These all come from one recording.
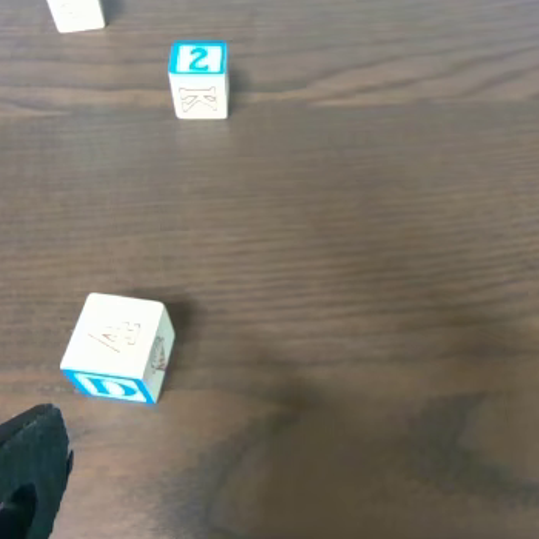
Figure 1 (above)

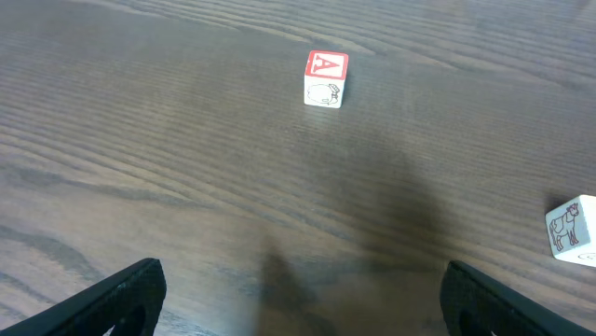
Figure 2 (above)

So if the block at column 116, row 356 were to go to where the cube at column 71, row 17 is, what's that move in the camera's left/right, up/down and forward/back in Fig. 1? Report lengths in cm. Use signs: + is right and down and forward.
(-8.4, -19.0, 14.6)
